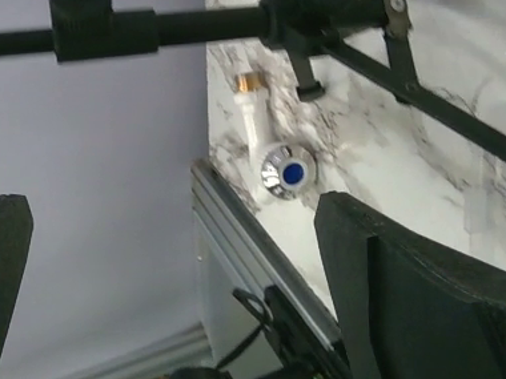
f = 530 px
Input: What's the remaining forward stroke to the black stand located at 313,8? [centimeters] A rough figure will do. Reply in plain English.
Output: Only counting the approach direction, the black stand located at 313,8 is forward of the fingertip plane by 8 centimeters.
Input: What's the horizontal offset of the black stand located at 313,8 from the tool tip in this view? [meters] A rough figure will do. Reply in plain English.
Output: The sideways correction needed to align the end effector with the black stand located at 313,8 is 0.05 meters to the right.
